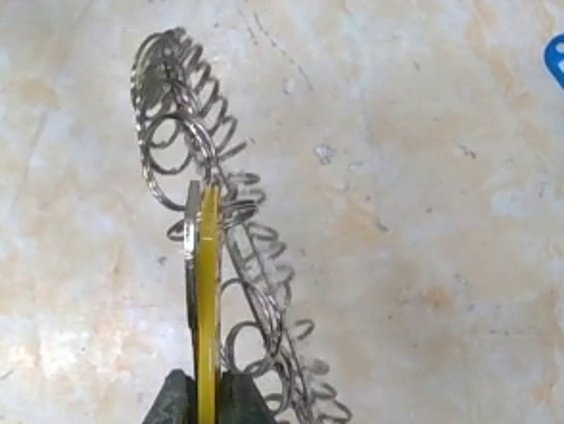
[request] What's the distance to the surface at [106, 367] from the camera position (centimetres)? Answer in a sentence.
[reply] From the lens, the surface at [106, 367] is about 33.0 centimetres away.
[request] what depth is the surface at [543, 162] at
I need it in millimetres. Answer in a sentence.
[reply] Relative to the camera, the surface at [543, 162] sits at a depth of 357 millimetres.
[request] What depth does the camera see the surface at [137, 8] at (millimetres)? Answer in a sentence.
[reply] The distance between the lens and the surface at [137, 8] is 377 millimetres.
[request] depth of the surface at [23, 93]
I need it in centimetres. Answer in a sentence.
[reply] Relative to the camera, the surface at [23, 93] sits at a depth of 36.5 centimetres.
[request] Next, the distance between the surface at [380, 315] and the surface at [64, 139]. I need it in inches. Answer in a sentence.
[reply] The surface at [64, 139] lies at a distance from the surface at [380, 315] of about 6.7 inches.
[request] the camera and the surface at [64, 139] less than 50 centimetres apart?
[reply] yep
